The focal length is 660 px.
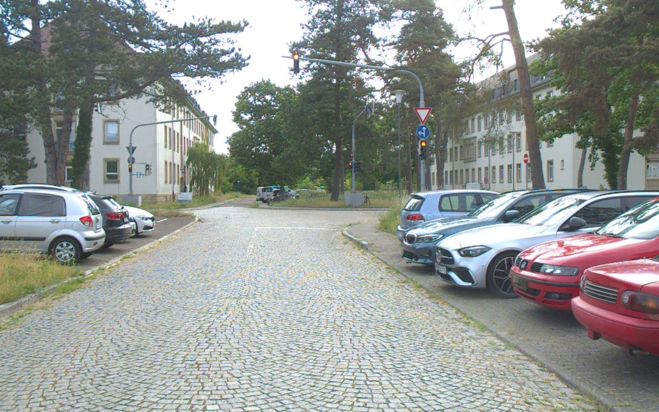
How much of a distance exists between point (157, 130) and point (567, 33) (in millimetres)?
50669

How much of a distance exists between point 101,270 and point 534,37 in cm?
1130

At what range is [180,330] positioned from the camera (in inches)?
286

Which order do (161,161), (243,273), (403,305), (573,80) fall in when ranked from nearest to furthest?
(403,305)
(243,273)
(573,80)
(161,161)

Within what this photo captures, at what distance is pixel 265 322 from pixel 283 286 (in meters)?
2.67

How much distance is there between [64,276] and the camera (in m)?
11.6

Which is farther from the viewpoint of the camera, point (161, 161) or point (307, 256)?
point (161, 161)

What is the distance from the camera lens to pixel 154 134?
61.7 metres

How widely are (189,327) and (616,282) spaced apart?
432cm

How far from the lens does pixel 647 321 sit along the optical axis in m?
5.37

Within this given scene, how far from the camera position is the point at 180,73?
31144 mm

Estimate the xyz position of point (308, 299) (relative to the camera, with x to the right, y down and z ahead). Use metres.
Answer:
(-0.30, 1.23, 9.25)

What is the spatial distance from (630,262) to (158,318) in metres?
5.18

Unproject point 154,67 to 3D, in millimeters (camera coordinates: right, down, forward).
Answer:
(-8057, -6088, 30341)

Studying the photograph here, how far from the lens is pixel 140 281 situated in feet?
37.3

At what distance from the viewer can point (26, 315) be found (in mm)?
8646

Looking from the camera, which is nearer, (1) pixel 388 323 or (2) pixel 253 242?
(1) pixel 388 323

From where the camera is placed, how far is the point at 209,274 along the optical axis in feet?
39.6

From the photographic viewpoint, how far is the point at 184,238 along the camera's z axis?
74.2ft

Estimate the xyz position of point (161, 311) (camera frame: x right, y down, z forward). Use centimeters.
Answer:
(-214, 127, 841)

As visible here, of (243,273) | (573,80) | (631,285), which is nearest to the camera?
(631,285)

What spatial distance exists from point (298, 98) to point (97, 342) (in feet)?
175
